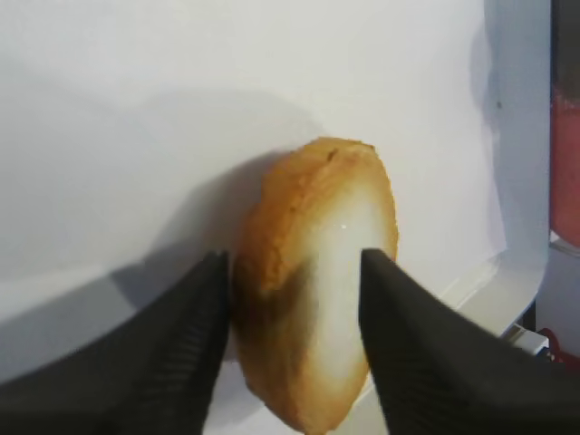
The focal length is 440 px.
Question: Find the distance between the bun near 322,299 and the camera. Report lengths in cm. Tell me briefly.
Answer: Along the camera's viewing axis, the bun near 322,299 is 12.7 cm out.

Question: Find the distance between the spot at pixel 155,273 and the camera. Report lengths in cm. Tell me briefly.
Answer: Along the camera's viewing axis, the spot at pixel 155,273 is 13.6 cm out.

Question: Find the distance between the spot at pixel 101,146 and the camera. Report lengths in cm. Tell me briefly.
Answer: Along the camera's viewing axis, the spot at pixel 101,146 is 11.9 cm out.

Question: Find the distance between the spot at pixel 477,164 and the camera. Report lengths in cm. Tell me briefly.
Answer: Along the camera's viewing axis, the spot at pixel 477,164 is 24.7 cm out.

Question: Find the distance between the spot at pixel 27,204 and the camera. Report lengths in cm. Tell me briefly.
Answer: Along the camera's viewing axis, the spot at pixel 27,204 is 11.1 cm out.

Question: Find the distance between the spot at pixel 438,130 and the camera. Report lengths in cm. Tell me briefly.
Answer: Along the camera's viewing axis, the spot at pixel 438,130 is 21.8 cm out.

